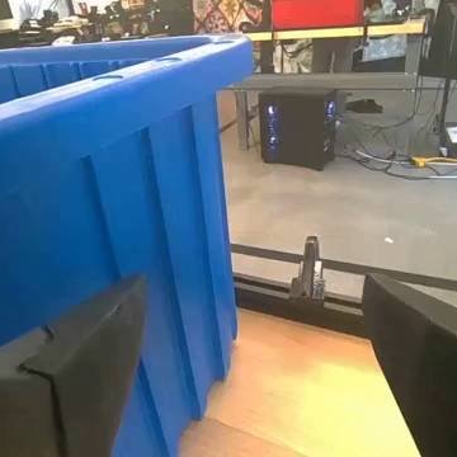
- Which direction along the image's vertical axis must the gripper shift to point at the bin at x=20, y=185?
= up
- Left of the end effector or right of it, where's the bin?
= left
